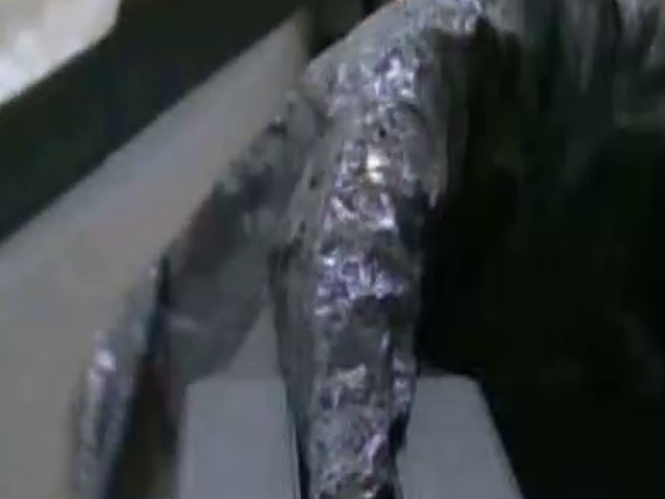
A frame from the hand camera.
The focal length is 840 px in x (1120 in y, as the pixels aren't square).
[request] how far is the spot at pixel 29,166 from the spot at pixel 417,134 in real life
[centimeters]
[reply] 55.4
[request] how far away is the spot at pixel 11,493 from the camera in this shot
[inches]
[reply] 25.2
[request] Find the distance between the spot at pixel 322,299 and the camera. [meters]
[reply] 0.113
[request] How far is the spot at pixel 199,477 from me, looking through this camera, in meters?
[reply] 0.104
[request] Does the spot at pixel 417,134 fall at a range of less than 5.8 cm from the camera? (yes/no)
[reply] No.
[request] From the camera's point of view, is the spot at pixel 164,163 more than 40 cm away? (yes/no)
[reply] Yes.
